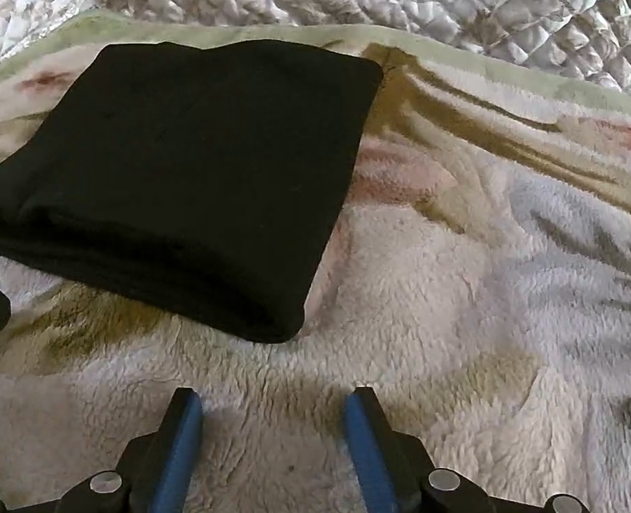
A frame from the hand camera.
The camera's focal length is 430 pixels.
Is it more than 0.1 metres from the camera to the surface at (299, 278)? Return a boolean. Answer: true
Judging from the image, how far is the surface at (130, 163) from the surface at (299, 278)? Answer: roughly 0.091 metres
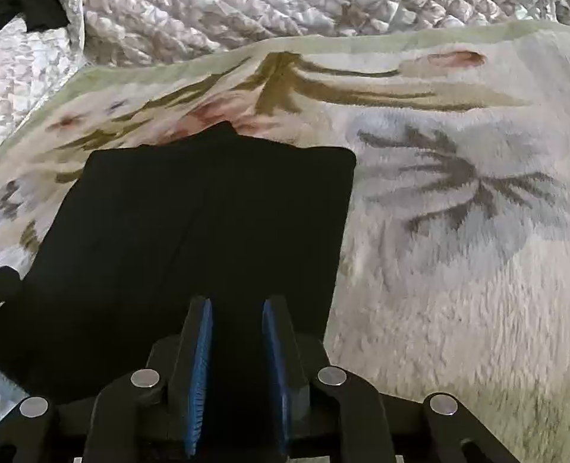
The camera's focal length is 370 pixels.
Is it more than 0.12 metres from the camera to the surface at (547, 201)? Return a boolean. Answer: true
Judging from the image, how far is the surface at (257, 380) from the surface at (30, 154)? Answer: roughly 0.436 metres
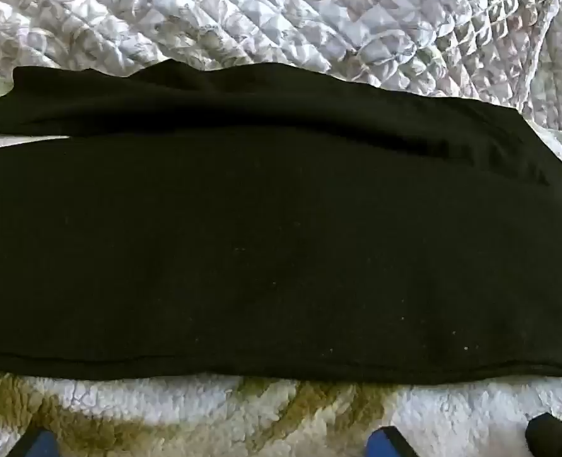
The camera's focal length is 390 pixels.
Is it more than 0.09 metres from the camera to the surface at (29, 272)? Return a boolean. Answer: true
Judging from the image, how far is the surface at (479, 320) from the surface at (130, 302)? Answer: roughly 0.143 metres
